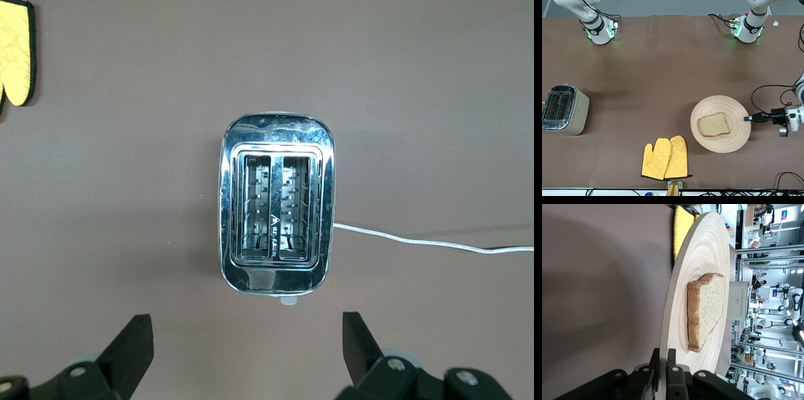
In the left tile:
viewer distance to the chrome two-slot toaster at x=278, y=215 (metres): 0.432
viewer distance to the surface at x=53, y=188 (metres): 0.614
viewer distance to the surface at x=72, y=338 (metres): 0.645
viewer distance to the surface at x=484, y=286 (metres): 0.622
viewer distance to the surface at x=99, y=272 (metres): 0.630
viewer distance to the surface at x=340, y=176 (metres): 0.604
